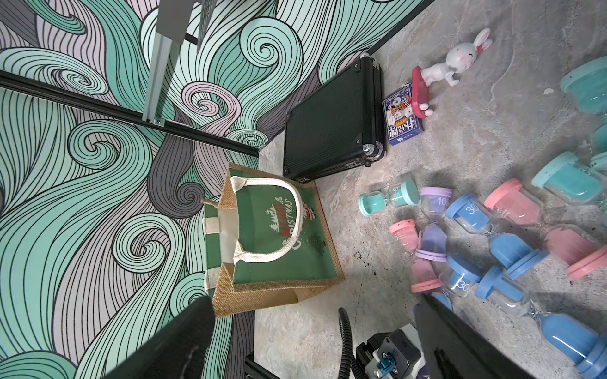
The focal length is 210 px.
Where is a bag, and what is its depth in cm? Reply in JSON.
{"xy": [249, 278], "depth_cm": 35.5}
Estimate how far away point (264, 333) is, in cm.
66.2
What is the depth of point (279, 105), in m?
0.720
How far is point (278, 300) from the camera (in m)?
0.511
